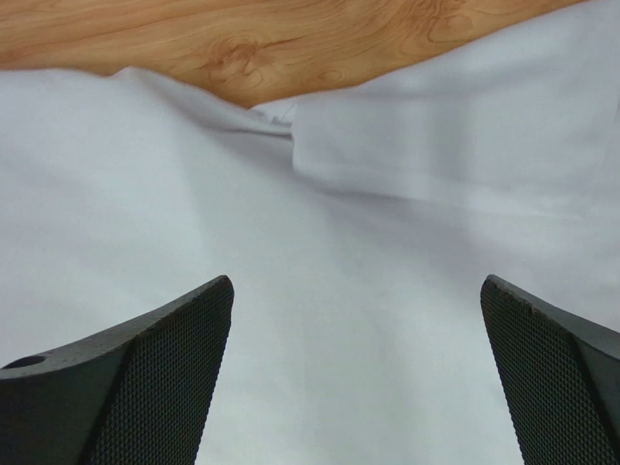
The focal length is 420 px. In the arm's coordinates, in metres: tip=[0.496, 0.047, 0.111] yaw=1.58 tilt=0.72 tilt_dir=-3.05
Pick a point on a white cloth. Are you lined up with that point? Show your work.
White cloth: at (137, 189)
Spot straight below the gripper: (374, 233)
Error right in the image ≈ -0.145 m
Error up in the image ≈ 0.026 m
Image right, in the arm's axes = (cos(yaw), sin(yaw)) = (cos(1.58), sin(1.58)) = (-0.009, 1.000)
Image up, in the arm's axes = (-sin(yaw), cos(yaw)) = (-1.000, -0.009)
Move = error right × image right + error up × image up = -0.145 × (-0.009, 1.000) + 0.026 × (-1.000, -0.009) = (-0.025, -0.145) m
New position = tip + move = (0.496, 0.047) + (-0.025, -0.145) = (0.471, -0.098) m
Distance to move = √((-0.025)² + (-0.145)²) = 0.147 m
Lined up (within 0.02 m)? 0.147 ≥ 0.02, so no
